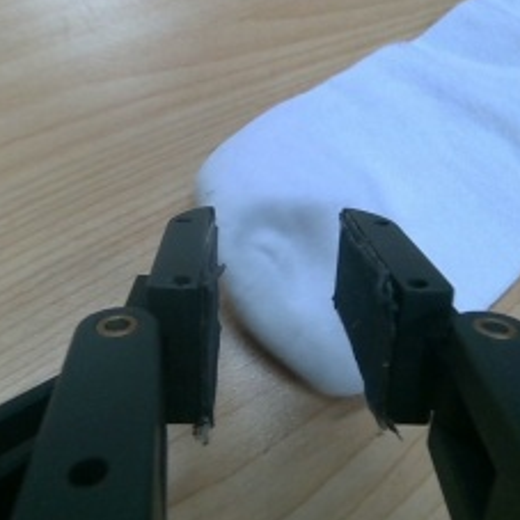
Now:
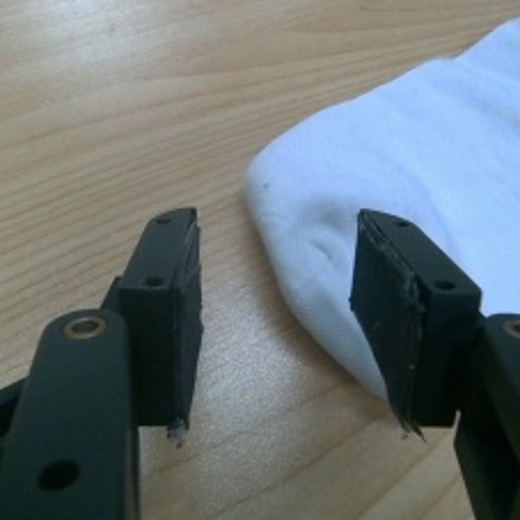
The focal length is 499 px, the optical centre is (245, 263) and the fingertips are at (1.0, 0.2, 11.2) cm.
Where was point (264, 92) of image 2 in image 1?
[219, 88]
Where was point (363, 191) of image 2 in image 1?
[311, 189]
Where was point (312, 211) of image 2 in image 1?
[257, 215]
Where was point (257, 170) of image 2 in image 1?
[208, 172]
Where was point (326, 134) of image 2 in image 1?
[278, 130]
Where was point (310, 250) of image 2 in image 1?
[254, 253]
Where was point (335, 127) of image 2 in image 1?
[287, 122]
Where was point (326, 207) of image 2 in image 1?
[271, 209]
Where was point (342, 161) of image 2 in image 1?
[291, 159]
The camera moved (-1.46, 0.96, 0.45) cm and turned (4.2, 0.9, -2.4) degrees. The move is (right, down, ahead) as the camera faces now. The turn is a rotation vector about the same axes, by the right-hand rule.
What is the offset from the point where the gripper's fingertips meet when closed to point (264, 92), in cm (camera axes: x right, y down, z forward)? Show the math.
Same point in image 1: (219, 88)
Lens distortion: small
With the camera's turn undone = (219, 88) rotated by (-4.2, -0.9, 2.4) degrees = (218, 127)
Shift in x = 218 - 264 = -46 px
Pixels from centre = 218 - 245 = -27 px
Depth = (focal length · move right - pixels from centre · move ahead) / shift = (499 · (-1.46) - (-27) · 0.45) / (-46) = (-728.54 - (-12.15)) / (-46) = -716.39 / (-46) = 15.6 cm
Right of the camera = (x - centre x) · depth / focal length = (264 - 245) · 15.6 / 499 = 0.6 cm
Down from the camera = (y - centre y) · depth / focal length = (92 - 263) · 15.6 / 499 = -5.3 cm
Offset = (right, down, depth) - fingertips = (0.6, -5.3, 15.6) - (1.0, 0.2, 11.2) = (-0.4, -5.5, 4.4) cm
Would the fingertips close on that exact spot? no
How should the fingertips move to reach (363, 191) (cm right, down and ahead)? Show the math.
Same point in image 1: (311, 189)
Lens distortion: small
With the camera's turn undone = (311, 189) rotated by (-4.2, -0.9, 2.4) degrees = (305, 229)
Shift in x = 305 - 363 = -58 px
Pixels from centre = 305 - 245 = 60 px
Depth = (focal length · move right - pixels from centre · move ahead) / shift = (499 · (-1.46) - 60 · 0.45) / (-58) = (-728.54 - 27) / (-58) = -755.54 / (-58) = 13.0 cm
Right of the camera = (x - centre x) · depth / focal length = (363 - 245) · 13.0 / 499 = 3.1 cm
Down from the camera = (y - centre y) · depth / focal length = (191 - 263) · 13.0 / 499 = -1.9 cm
Offset = (right, down, depth) - fingertips = (3.1, -1.9, 13.0) - (1.0, 0.2, 11.2) = (2.1, -2.1, 1.8) cm
Would the fingertips close on that exact spot? no
